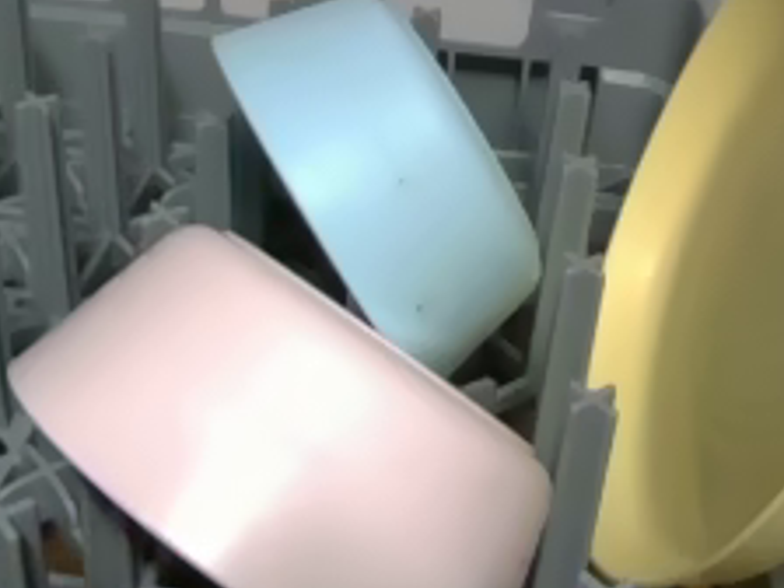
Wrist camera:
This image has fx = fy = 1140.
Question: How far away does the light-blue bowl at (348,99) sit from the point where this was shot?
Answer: 11.2 in.

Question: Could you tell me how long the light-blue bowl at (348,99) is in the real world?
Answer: 3.9 in.

